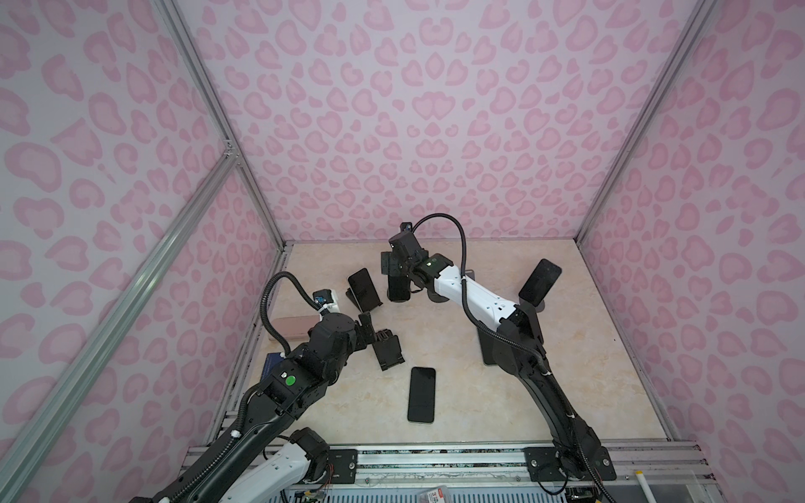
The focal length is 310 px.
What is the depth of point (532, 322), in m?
0.609
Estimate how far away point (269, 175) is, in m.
1.031
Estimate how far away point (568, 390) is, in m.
0.871
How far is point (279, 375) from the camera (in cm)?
49.6
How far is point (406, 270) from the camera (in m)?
0.775
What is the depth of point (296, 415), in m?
0.495
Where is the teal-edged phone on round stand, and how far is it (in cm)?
(421, 395), 84.9 cm
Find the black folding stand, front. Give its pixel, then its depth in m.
(387, 358), 0.895 m
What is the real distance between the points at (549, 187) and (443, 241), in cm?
42.1
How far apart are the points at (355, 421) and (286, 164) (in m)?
0.795
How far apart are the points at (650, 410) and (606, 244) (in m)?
0.547
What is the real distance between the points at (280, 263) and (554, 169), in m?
1.034
